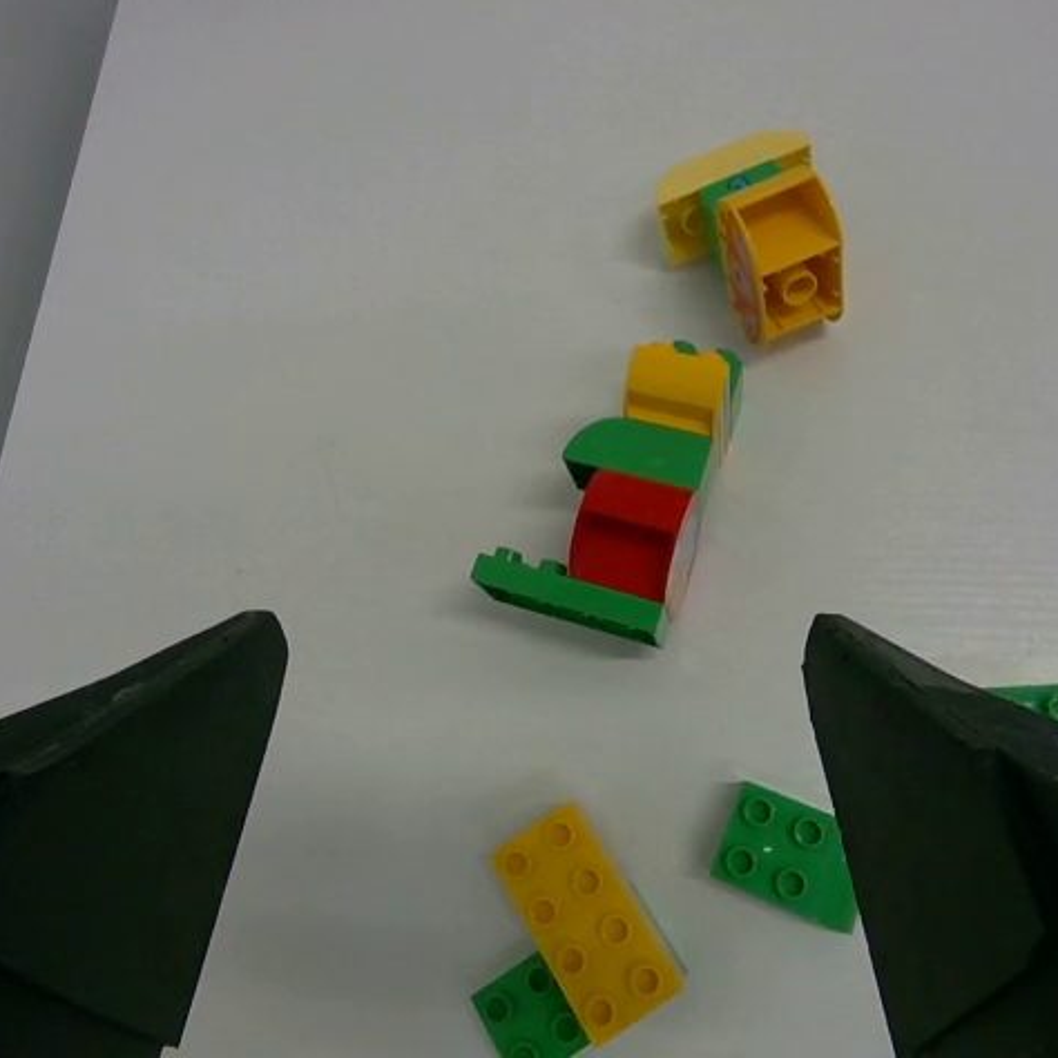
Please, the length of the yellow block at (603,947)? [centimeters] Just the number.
6.3
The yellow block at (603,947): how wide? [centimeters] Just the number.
3.2
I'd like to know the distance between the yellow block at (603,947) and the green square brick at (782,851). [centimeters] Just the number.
6.2
